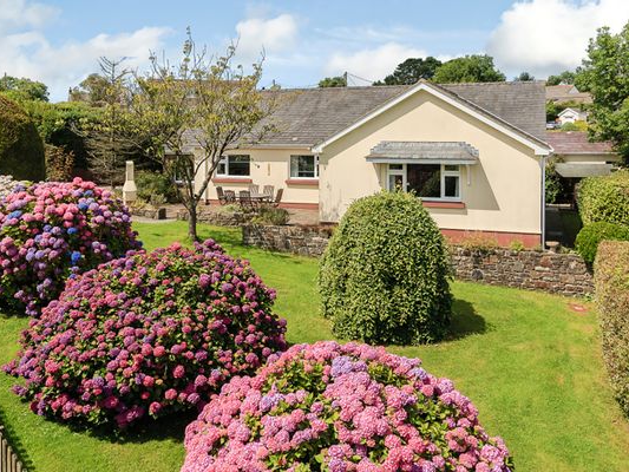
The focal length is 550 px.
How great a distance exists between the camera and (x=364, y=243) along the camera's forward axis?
11.4 meters

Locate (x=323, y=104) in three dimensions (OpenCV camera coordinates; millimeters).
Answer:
(535, -7517, 31327)

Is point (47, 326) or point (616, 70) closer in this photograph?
point (47, 326)

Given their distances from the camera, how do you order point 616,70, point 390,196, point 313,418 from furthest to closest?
1. point 616,70
2. point 390,196
3. point 313,418

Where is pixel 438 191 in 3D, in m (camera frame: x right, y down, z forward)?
(4.93, -1.76, 21.92)

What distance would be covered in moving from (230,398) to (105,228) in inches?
309

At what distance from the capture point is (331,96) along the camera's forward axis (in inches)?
1254

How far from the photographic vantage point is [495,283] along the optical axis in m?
17.2

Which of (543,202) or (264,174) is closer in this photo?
(543,202)

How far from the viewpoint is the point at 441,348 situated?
11339 millimetres

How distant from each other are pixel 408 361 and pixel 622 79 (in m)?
28.0

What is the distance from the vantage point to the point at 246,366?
7515 millimetres

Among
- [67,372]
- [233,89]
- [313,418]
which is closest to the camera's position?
[313,418]

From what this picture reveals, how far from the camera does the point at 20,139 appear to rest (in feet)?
68.9

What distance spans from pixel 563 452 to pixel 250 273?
526cm

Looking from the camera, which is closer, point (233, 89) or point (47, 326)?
point (47, 326)

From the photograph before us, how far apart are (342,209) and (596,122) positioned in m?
15.6

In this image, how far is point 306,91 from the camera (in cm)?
3281

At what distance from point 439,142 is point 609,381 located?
1350 cm

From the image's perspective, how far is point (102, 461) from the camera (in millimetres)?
6850

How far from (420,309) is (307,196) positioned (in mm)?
18834

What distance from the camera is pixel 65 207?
37.9 ft

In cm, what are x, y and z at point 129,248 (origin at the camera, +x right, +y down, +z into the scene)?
(-419, 28, 1232)
